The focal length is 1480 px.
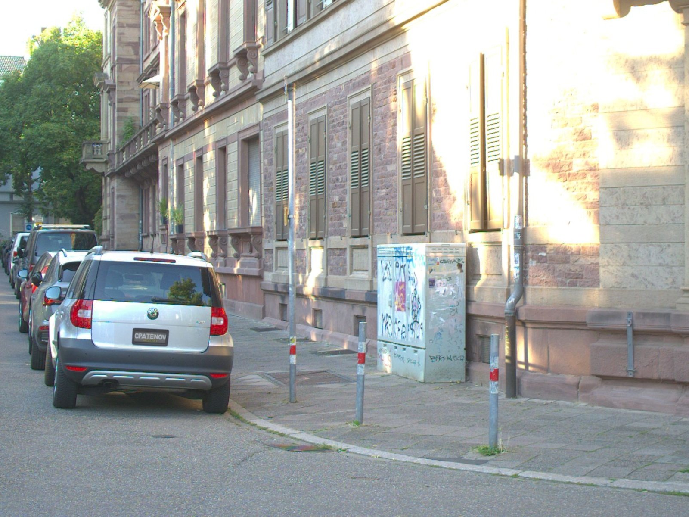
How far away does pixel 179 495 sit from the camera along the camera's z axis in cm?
946

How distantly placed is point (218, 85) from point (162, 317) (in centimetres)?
2248

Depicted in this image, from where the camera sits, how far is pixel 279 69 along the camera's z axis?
2912cm

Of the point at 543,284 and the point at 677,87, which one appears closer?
the point at 677,87

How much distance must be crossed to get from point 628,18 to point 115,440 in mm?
6427

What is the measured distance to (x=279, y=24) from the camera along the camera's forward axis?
29.2 m

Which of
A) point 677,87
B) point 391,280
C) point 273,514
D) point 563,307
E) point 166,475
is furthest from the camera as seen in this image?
point 391,280

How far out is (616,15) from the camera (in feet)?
47.6

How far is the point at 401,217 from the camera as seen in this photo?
20725mm

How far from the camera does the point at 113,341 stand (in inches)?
572

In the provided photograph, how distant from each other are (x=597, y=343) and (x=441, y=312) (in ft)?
8.16

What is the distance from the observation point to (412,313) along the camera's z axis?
1796 centimetres

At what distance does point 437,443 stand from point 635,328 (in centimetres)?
276

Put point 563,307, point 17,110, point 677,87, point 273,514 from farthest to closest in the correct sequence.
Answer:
point 17,110
point 563,307
point 677,87
point 273,514

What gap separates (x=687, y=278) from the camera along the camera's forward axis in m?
14.1

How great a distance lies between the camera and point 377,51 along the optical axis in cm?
2174

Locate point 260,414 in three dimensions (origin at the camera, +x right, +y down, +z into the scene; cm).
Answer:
(-87, 161, 1528)

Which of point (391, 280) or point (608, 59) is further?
point (391, 280)

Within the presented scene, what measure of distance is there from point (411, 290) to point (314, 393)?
2007mm

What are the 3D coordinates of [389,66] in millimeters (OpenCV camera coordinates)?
(652, -2752, 21265)

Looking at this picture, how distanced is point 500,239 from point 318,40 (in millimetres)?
10235

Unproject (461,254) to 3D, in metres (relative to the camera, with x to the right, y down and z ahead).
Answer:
(1.36, -0.05, 17.11)
